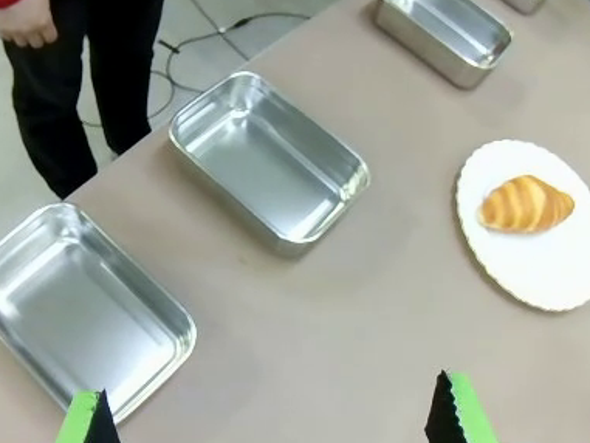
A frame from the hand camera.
How far is the point at (x=171, y=64) from where the picture was taken? Answer in a sentence. The z-distance from the camera to the point at (x=171, y=64) is 178.1cm.
I'd like to know the distance between the point at (x=78, y=284) and the point at (x=485, y=216). Answer in a sentence. distance from the point at (x=78, y=284) to the point at (x=485, y=216) is roughly 43.3cm
Which sits in front relative to the camera, the point at (x=457, y=147) or the point at (x=400, y=267)? Answer in a sentence. Between the point at (x=457, y=147) and the point at (x=400, y=267), the one that comes first in depth is the point at (x=400, y=267).
Using depth, how far is the point at (x=171, y=64) from the point at (x=414, y=95)? Answer in a sentence. The estimated distance from the point at (x=414, y=95) to the point at (x=171, y=64) is 127.0cm.
Tell me how far into the scene the point at (x=90, y=313) sits, measured from the camera. Answer in a sentence. The distance between the lens and the point at (x=90, y=313) is 48.3cm.
